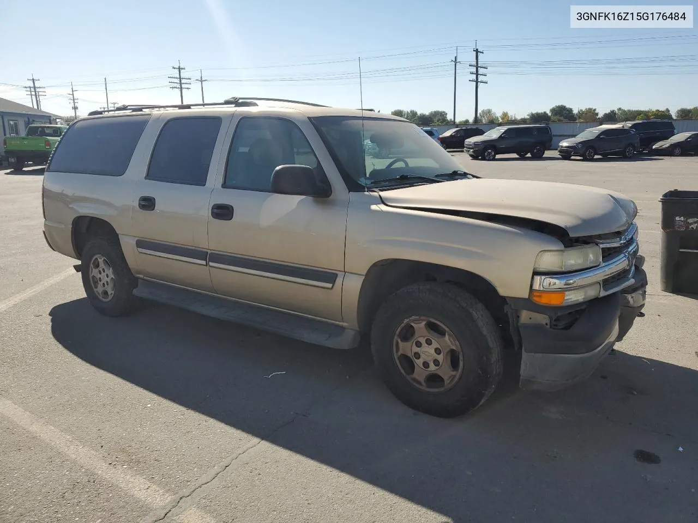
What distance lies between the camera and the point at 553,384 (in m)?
3.04

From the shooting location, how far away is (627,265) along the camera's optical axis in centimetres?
345

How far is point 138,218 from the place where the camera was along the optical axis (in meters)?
4.85

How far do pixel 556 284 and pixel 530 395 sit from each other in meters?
1.12

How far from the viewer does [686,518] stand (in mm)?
2539

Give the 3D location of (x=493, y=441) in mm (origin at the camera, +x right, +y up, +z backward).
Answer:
(833, -1037, -3203)

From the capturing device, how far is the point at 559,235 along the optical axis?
3.03m

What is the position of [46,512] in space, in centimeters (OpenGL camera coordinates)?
(-144, -120, -266)

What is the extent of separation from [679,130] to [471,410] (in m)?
48.7

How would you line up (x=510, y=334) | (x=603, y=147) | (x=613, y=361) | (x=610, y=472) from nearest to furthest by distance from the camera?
(x=610, y=472) < (x=510, y=334) < (x=613, y=361) < (x=603, y=147)

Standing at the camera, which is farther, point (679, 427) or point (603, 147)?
point (603, 147)

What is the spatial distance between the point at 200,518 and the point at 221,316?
194 cm

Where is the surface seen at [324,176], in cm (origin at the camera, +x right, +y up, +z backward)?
(-16, 57, -376)

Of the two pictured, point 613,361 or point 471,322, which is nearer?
point 471,322

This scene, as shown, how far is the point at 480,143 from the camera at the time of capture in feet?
99.5

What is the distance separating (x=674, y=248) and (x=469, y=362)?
357 cm

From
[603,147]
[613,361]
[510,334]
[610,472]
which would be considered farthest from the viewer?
[603,147]

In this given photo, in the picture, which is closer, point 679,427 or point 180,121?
point 679,427

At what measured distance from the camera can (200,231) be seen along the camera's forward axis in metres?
4.39

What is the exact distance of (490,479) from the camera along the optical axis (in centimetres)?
286

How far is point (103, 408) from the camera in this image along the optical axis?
3.64 meters

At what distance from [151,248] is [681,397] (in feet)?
13.7

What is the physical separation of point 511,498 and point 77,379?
3.11 metres
